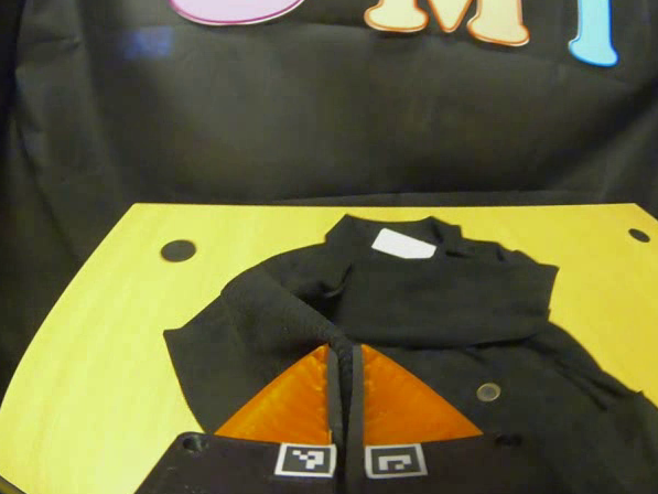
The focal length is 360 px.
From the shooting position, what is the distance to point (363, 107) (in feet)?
1.812

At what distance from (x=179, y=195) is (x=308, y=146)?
28.0 cm

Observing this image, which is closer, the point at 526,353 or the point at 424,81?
the point at 526,353

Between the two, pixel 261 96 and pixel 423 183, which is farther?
pixel 423 183

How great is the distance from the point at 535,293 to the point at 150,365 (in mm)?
398

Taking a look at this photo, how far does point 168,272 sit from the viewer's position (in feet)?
1.328

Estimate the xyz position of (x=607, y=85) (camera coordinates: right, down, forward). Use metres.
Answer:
(0.625, -0.382, 0.510)

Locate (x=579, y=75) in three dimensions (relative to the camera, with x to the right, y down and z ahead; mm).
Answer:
(525, -386, 504)

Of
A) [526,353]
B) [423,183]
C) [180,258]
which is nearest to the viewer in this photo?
[526,353]

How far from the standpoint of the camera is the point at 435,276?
0.367m

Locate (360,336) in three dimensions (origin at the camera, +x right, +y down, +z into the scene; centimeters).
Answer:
(2.9, 9.7, 32.0)

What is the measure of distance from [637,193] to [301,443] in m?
1.043

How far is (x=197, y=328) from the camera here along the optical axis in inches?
12.86

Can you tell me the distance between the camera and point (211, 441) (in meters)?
0.077

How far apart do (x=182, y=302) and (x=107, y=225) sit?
481mm

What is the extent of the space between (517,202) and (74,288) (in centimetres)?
81.2

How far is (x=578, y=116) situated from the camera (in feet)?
1.821

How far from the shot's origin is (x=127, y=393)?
0.260m

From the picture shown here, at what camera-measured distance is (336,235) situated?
490 millimetres

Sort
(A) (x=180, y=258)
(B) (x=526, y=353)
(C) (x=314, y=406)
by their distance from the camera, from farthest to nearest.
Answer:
(A) (x=180, y=258), (B) (x=526, y=353), (C) (x=314, y=406)

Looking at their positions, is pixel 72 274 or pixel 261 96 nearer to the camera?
pixel 261 96

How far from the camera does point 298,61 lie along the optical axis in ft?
1.659

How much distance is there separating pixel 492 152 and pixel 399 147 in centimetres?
19.1
